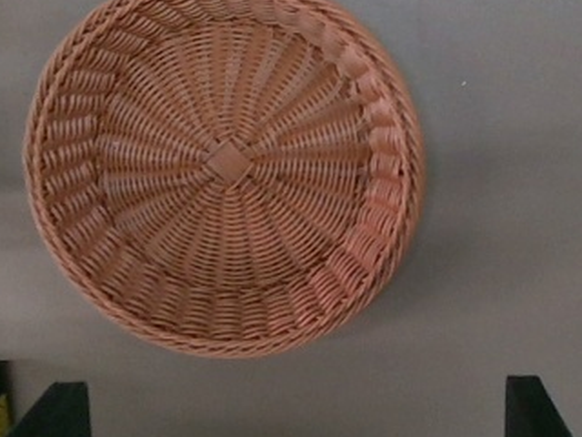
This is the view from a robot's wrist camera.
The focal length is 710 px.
I need to move sideways to line up with the basket at [224, 162], and the move is 3.2 inches left.
To be level with the basket at [224, 162], the gripper must still advance 15.6 inches.
